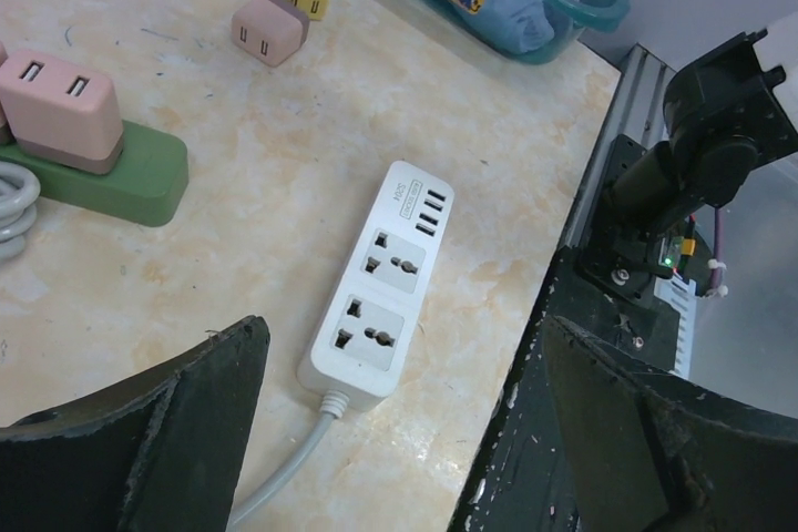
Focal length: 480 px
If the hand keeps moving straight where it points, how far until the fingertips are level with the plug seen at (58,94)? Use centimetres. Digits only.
10.4
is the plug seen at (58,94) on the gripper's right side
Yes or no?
no
